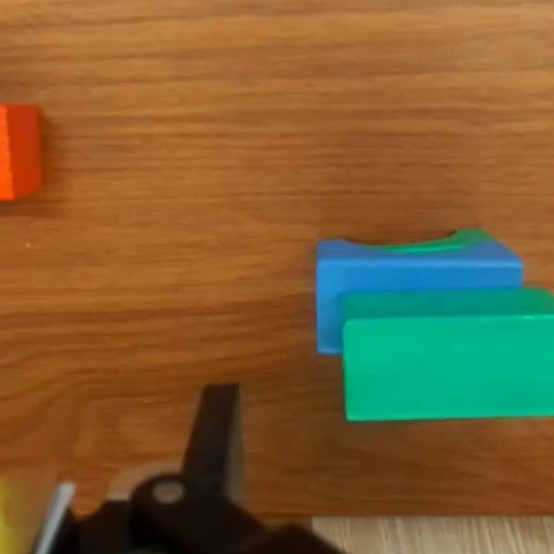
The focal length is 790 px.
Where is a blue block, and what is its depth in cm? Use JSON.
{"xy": [460, 263], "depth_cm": 22.8}
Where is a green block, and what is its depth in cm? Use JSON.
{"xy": [455, 354], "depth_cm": 21.0}
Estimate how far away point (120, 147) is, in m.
0.28
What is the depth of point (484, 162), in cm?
28.1
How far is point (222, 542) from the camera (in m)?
0.10
